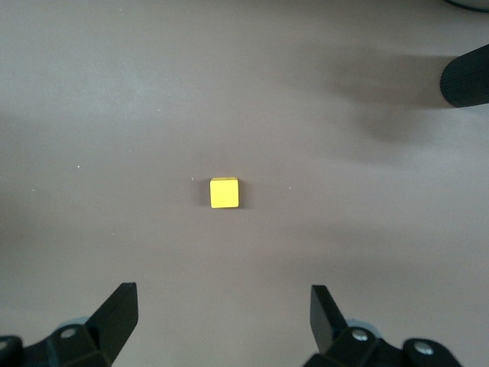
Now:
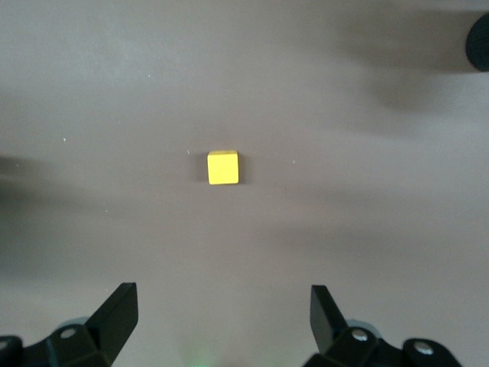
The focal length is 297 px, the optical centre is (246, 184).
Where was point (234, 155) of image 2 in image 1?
[235, 181]
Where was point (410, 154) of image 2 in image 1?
[397, 180]
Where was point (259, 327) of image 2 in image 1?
[258, 352]
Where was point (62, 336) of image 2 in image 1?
on the gripper
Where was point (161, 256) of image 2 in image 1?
[164, 278]
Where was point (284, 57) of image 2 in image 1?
[280, 94]
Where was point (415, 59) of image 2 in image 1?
[396, 96]
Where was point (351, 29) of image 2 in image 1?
[339, 70]
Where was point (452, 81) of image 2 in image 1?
[431, 115]
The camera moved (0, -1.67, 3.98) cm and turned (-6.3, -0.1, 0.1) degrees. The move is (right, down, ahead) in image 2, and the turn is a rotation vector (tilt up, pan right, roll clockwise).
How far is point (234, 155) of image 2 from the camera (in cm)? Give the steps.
In image 1: (235, 181)
Lens distortion: small
Without the rotation = (235, 181) rotated by (6.3, 0.1, -0.1) degrees = (235, 148)
Parallax in y = 148 - 155 = -7 px, too small to triangulate
Depth by eye ≈ 48.7 cm
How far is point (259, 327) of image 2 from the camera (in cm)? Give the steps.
In image 1: (258, 352)
Lens distortion: small
Without the rotation = (258, 352) rotated by (6.3, 0.1, -0.1) degrees = (258, 311)
Parallax in y = 311 - 327 = -16 px
Pixels from centre = 311 - 184 = 127 px
Depth = (focal length · move down - pixels from centre · move ahead) / parallax = (297 · (-1.67) - 127 · 3.98) / (-16) = (-495.99 - 505.46) / (-16) = -1001.45 / (-16) = 62.6 cm
